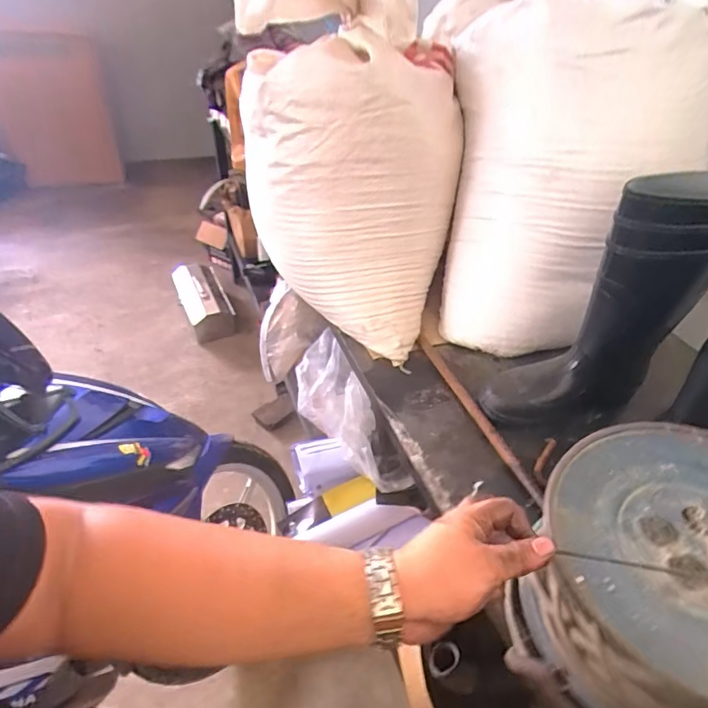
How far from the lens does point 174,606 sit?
321 millimetres

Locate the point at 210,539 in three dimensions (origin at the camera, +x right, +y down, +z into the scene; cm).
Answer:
(-10.1, 13.0, 34.3)

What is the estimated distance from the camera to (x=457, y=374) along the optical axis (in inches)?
33.92

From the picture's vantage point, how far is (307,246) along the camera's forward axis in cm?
83.8

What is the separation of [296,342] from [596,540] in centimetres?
100.1

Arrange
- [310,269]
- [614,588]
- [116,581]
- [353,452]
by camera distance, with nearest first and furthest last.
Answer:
[116,581], [614,588], [310,269], [353,452]

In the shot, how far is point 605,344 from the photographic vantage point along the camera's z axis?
68.0cm

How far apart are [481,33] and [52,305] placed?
231.3cm

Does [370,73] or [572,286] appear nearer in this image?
[370,73]

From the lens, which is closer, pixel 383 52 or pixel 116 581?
pixel 116 581

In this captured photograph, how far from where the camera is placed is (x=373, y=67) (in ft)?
2.164

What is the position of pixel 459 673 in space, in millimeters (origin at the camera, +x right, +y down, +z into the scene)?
(172, 517, 790)

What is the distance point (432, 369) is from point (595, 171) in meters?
0.384

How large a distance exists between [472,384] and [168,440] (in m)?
0.582

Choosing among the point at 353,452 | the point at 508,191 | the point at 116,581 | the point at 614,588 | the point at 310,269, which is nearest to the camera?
the point at 116,581

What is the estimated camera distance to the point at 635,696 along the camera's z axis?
41.8 centimetres

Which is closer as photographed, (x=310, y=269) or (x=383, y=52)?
(x=383, y=52)

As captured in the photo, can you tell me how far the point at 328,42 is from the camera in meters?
0.756

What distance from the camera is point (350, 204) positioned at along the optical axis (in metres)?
0.768

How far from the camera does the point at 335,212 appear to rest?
2.554ft

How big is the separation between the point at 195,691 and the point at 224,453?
58.3cm

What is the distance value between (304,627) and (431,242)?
0.663m

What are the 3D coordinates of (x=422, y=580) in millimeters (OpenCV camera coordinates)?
(46, 151, 325)
